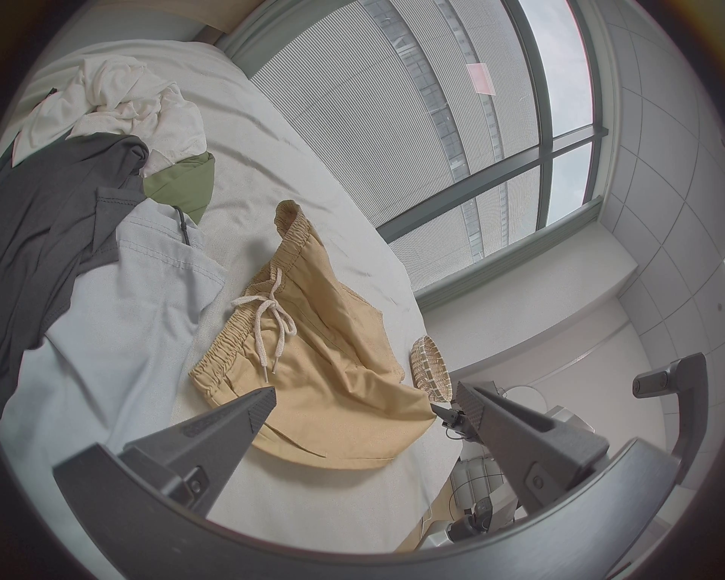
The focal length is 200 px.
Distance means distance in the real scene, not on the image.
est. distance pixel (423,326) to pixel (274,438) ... 1.169 m
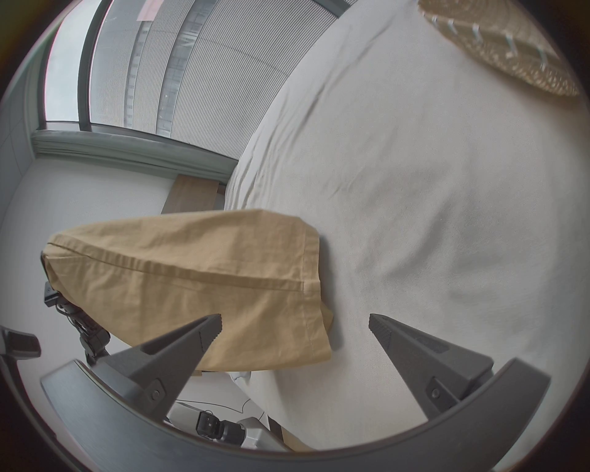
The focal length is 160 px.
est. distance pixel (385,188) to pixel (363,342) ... 0.181 m
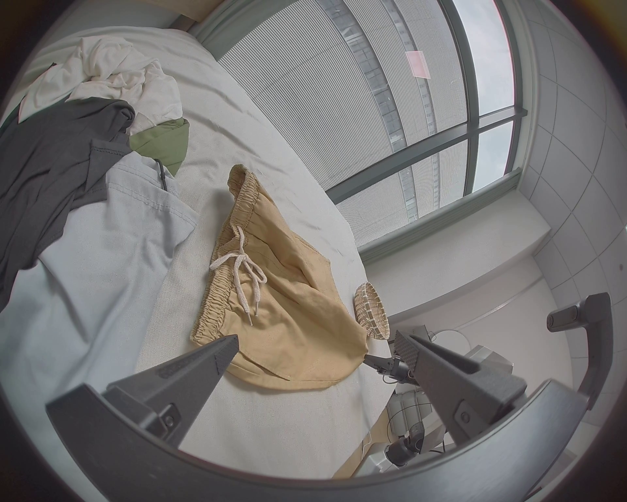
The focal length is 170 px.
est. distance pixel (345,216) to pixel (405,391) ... 2.571 m
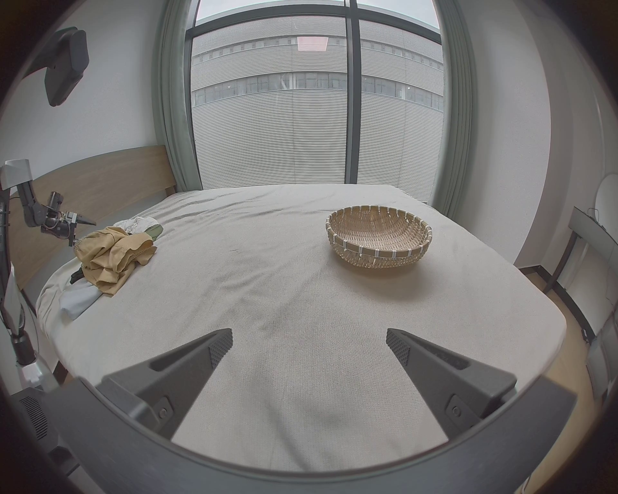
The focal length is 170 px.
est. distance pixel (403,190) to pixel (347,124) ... 0.774 m
